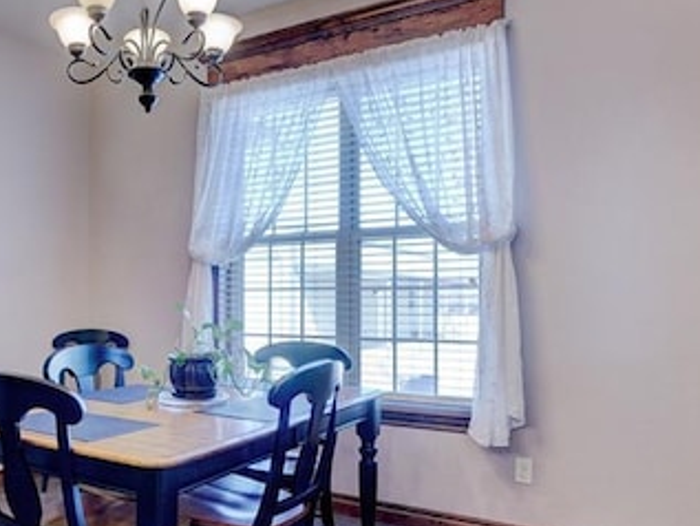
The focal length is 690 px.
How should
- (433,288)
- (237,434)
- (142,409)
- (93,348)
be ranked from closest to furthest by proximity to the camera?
1. (237,434)
2. (142,409)
3. (93,348)
4. (433,288)

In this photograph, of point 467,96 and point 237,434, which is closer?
point 237,434

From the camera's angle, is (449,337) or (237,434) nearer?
(237,434)

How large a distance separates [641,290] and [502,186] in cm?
70

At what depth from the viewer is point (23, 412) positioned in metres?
1.57

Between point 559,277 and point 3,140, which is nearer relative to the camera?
point 559,277

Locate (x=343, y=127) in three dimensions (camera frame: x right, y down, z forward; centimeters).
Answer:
(-6, -71, 373)

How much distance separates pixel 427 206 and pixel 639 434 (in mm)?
1310

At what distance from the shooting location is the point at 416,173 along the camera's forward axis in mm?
3419

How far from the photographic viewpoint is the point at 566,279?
323 centimetres

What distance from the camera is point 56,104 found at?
420 cm

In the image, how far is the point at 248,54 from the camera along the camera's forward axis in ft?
12.8

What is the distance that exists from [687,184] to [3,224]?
3.43m

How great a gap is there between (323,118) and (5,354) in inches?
90.5

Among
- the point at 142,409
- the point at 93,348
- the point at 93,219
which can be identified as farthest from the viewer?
the point at 93,219

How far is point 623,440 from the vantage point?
10.2 ft

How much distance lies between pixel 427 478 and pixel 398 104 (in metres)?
1.82

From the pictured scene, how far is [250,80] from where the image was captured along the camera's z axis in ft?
12.7

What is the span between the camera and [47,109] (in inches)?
163

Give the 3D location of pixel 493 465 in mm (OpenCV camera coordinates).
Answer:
(635, 936, 3302)

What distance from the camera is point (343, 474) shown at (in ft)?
11.7

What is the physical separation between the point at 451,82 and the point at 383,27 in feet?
1.58

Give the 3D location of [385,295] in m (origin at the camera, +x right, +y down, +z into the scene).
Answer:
(0.16, 0.17, 3.61)
